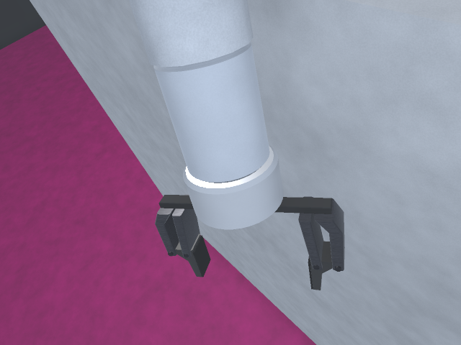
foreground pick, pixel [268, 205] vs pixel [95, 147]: pixel [268, 205]
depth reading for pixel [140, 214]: 1.41 m
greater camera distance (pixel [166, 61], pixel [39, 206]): pixel [39, 206]
